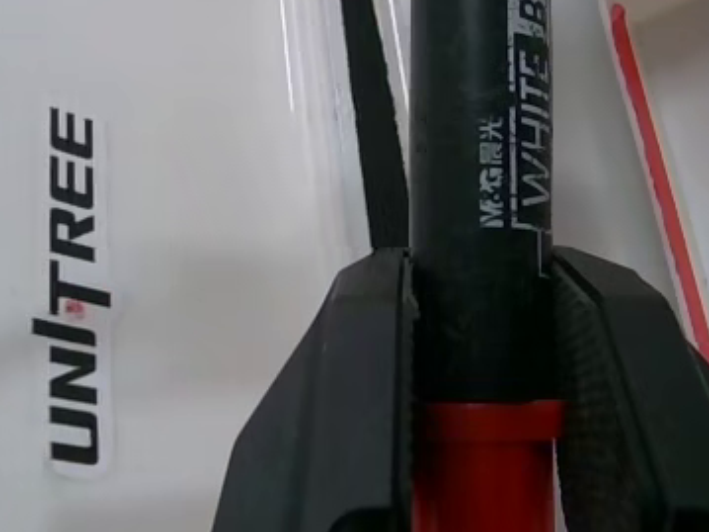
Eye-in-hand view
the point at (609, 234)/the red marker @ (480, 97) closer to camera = red marker @ (480, 97)
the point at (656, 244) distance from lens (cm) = 11.5
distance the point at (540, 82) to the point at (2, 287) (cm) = 8.2
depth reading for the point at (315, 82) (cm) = 15.1
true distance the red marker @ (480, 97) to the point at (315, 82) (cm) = 6.5
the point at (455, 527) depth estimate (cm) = 8.7
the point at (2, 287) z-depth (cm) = 11.8
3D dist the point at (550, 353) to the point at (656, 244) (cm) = 3.7
